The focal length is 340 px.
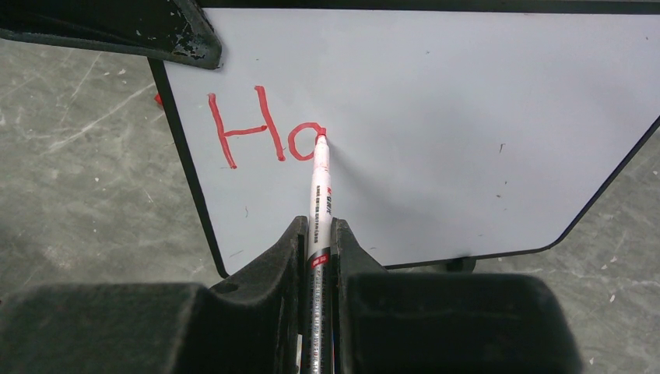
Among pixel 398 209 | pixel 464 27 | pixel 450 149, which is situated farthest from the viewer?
pixel 398 209

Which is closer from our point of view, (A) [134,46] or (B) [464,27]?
(A) [134,46]

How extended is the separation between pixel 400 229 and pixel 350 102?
0.120 m

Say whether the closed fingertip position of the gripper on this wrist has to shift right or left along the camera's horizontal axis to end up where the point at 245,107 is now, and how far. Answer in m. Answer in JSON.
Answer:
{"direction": "left", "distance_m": 0.040}

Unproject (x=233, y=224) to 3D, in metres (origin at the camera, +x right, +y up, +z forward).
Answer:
(-0.070, -0.027, 0.230)

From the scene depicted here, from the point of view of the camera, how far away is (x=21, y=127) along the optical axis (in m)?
0.292

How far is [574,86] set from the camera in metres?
0.189

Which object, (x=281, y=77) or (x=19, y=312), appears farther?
(x=281, y=77)

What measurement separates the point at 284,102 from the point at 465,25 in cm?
9.3

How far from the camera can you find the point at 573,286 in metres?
0.340

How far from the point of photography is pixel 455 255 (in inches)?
11.62

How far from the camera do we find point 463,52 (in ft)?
0.541

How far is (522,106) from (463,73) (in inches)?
1.90

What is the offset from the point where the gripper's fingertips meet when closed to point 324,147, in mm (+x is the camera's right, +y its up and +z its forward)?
(0, 39, 30)

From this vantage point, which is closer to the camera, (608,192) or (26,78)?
(26,78)

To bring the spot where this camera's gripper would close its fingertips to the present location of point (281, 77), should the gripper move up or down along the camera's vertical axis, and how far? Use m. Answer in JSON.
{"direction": "up", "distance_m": 0.070}

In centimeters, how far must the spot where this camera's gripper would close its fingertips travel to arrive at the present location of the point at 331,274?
2.8

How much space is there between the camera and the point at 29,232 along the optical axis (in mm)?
280

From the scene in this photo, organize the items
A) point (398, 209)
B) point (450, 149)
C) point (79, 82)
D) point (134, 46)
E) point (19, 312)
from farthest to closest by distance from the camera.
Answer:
1. point (79, 82)
2. point (398, 209)
3. point (450, 149)
4. point (134, 46)
5. point (19, 312)

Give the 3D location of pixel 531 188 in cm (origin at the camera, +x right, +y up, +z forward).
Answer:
(14.4, -0.2, 24.7)

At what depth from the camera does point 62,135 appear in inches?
11.63

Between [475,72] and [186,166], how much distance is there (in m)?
0.166

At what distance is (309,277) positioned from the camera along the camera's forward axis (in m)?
0.124

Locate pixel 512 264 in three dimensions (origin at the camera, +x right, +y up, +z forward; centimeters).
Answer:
(17.6, -7.9, 33.4)

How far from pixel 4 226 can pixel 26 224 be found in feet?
0.054

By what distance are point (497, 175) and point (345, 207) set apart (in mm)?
107

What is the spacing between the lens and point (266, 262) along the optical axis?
0.324ft
